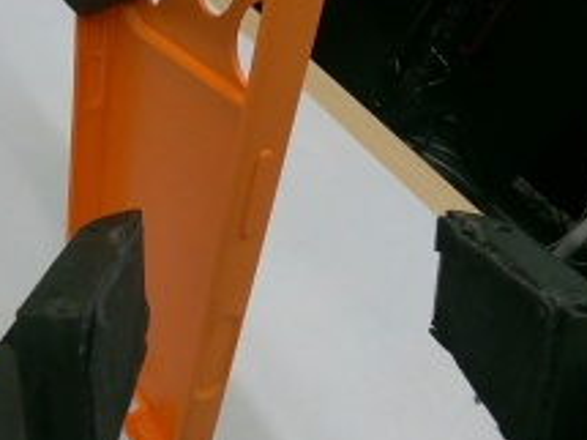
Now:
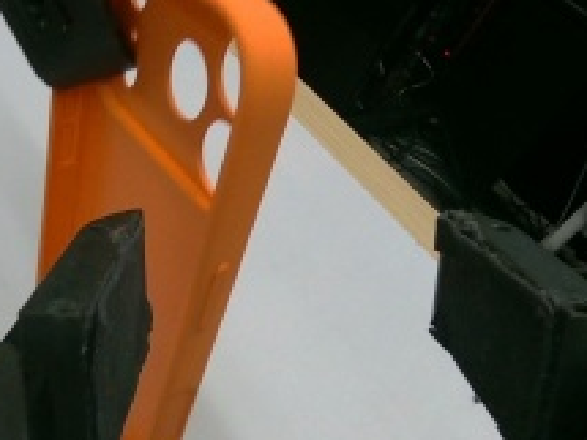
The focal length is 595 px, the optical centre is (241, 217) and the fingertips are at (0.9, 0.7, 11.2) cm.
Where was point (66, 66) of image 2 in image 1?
out of view
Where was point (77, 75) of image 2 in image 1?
out of view
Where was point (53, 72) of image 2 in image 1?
out of view
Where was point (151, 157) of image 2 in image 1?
[180, 66]
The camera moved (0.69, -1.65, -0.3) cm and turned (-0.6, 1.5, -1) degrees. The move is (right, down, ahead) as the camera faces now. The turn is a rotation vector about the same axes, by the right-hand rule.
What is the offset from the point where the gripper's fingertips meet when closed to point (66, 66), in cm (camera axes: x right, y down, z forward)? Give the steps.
In image 1: out of view, so can't triangulate
Depth by eye ~ 14.4 cm
Right of the camera = (x - centre x) * depth / focal length = (66 - 241) * 14.4 / 595 = -4.2 cm
Down from the camera = (y - centre y) * depth / focal length = (66 - 217) * 14.4 / 595 = -3.7 cm
From the fingertips = (right, down, depth) - fingertips = (-4.2, -3.7, 14.4) - (0.9, 0.7, 11.2) = (-5.1, -4.4, 3.2) cm
Is that point where the fingertips would close? no
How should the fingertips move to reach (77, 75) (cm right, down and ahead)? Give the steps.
In image 1: out of view, so can't triangulate
Depth by eye ~ 14.7 cm
Right of the camera = (x - centre x) * depth / focal length = (77 - 241) * 14.7 / 595 = -4.1 cm
Down from the camera = (y - centre y) * depth / focal length = (75 - 217) * 14.7 / 595 = -3.5 cm
From the fingertips = (right, down, depth) - fingertips = (-4.1, -3.5, 14.7) - (0.9, 0.7, 11.2) = (-5.0, -4.2, 3.5) cm
Is that point where the fingertips would close? no
